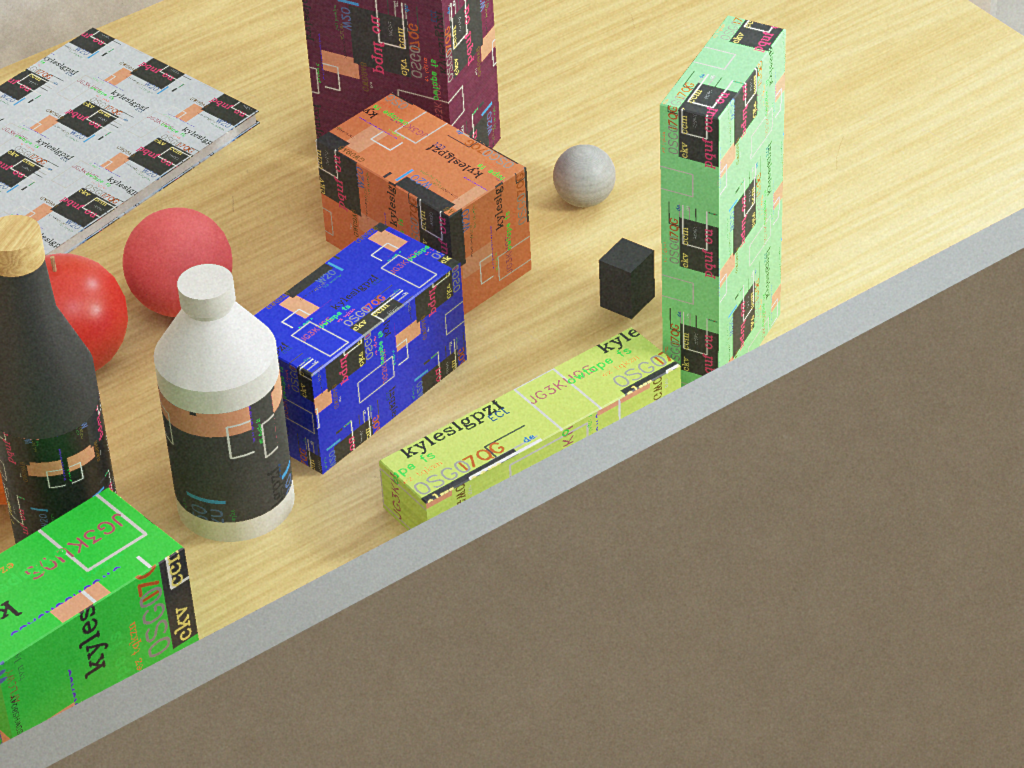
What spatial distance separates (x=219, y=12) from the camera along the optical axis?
6.962ft

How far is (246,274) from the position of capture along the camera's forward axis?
190.3cm

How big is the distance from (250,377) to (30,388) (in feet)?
0.401

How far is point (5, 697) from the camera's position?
5.149ft

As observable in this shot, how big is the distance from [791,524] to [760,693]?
0.095 metres

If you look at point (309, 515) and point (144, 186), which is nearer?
point (309, 515)

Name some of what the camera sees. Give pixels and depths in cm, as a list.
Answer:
- box (723, 198): 169.4 cm

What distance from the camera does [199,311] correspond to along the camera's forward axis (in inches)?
64.41

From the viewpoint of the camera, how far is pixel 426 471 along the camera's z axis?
1704 mm

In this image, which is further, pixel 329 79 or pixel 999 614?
pixel 329 79

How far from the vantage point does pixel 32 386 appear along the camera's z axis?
1.603m

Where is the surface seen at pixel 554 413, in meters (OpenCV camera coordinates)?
(0.024, 0.017, 1.736)

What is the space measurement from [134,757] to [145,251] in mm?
750

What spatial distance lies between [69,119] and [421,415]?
378mm

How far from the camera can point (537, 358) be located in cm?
183.1

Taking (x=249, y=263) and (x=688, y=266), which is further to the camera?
(x=249, y=263)

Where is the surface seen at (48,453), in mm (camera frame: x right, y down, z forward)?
(-247, 37, 1629)

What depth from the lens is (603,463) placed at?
47.26 inches
